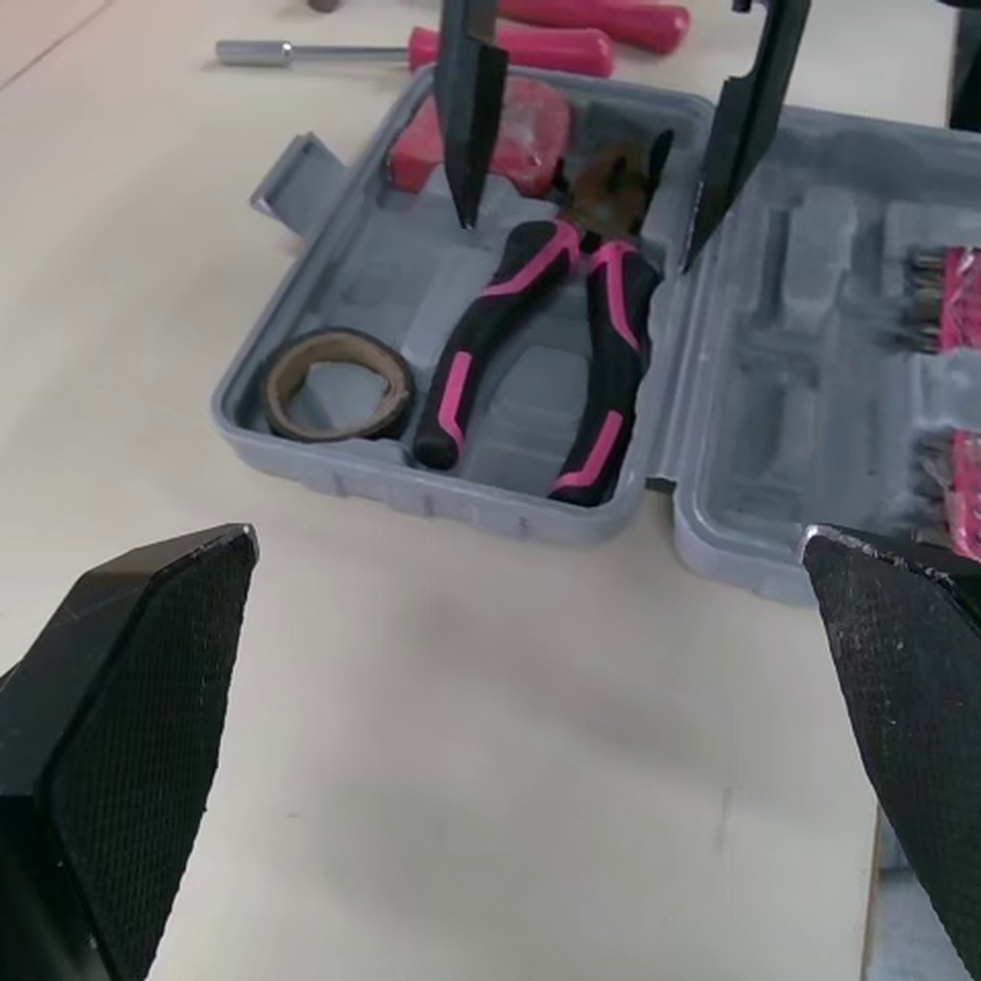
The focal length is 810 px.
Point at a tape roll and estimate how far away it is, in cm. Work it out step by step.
Location: (336, 346)
Endpoints: (262, 386), (413, 386)
Span in pixels = 413 - 262 = 151 px
Actual span ≈ 4.4 cm
Depth = focal length · actual span / span in pixels = 810 · 4.4 / 151 = 23.6 cm
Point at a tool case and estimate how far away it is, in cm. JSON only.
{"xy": [785, 409], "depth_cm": 23.1}
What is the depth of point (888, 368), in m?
0.24
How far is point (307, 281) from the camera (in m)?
0.26
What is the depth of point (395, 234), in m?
0.28
